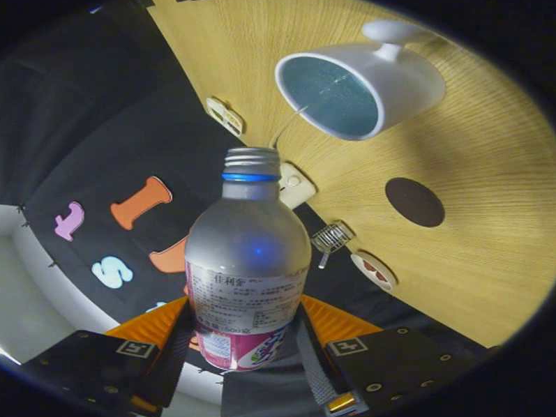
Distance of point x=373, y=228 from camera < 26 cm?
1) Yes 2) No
2) No
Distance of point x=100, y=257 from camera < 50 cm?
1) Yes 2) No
2) No
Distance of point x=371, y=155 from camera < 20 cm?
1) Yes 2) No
2) No
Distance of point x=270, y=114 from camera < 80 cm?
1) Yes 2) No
1) Yes
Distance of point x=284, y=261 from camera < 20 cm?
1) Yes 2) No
1) Yes
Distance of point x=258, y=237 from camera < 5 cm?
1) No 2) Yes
1) No
